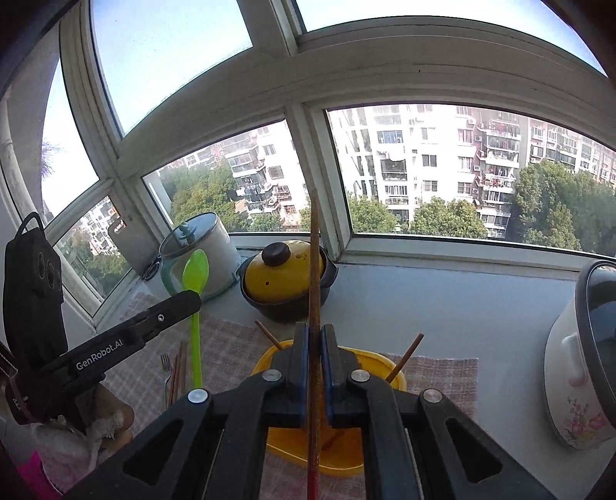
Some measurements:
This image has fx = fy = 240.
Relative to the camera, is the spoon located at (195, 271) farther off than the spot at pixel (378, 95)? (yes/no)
No.
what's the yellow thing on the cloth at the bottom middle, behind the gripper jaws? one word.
bowl
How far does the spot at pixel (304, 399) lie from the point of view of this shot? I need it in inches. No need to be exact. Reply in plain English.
The camera sees the spot at pixel (304, 399) at a depth of 3 in.
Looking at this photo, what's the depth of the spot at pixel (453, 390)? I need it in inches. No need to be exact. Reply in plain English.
The z-distance from the camera to the spot at pixel (453, 390) is 10 in.
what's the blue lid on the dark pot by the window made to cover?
the dark pot's lid is yellow, not blue
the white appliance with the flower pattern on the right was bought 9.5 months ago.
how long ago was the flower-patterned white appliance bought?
9.5 months ago
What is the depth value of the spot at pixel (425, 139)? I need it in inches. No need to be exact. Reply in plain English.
The spot at pixel (425, 139) is at a depth of 13 in.
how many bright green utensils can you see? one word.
one
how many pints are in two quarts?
four pints
